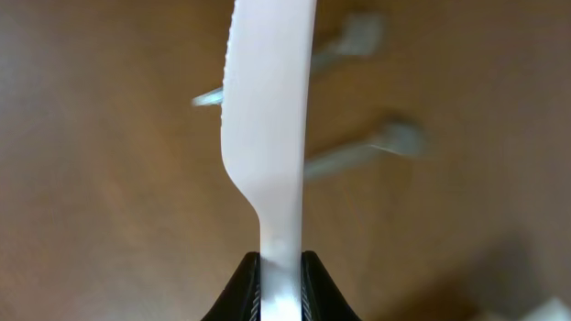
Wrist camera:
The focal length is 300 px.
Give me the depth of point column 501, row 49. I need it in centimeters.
approx. 26.6 cm
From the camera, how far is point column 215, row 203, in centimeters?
approx. 20.7 cm
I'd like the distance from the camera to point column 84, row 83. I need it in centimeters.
approx. 18.0 cm
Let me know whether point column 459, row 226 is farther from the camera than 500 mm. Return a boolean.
false
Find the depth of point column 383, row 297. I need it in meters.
approx. 0.253 m
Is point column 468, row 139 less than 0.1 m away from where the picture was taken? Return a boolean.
false
